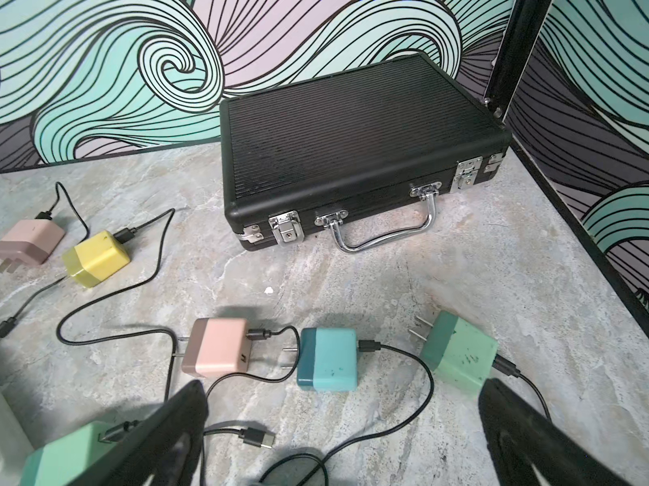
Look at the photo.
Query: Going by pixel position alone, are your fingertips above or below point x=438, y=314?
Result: below
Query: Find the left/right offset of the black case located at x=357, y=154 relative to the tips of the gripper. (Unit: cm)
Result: right: 1.9 centimeters
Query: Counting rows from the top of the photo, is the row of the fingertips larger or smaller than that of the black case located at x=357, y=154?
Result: larger
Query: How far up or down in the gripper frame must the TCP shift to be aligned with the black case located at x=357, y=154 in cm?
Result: up: 3.6 centimeters
